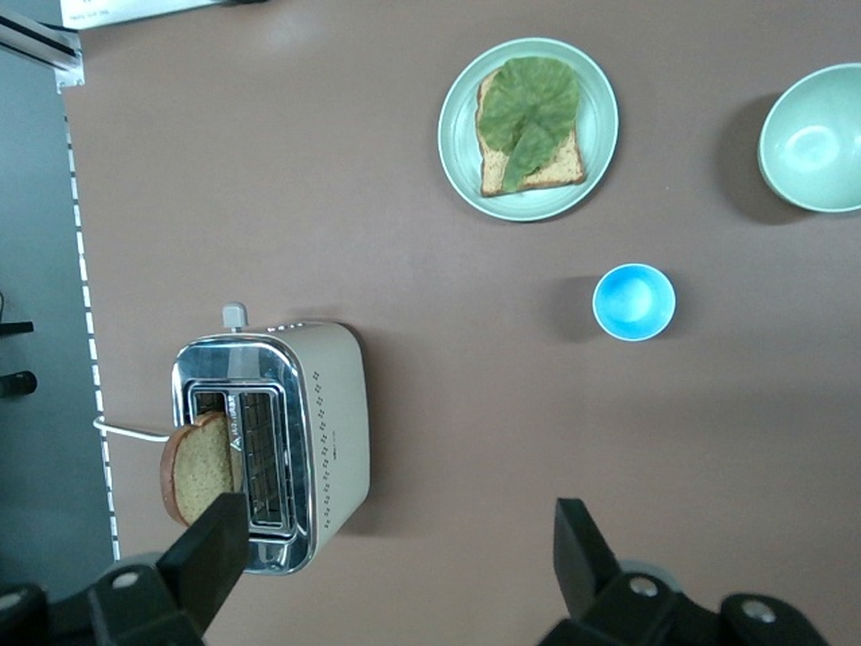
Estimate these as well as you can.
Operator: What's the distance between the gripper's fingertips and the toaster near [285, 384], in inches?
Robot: 14.6
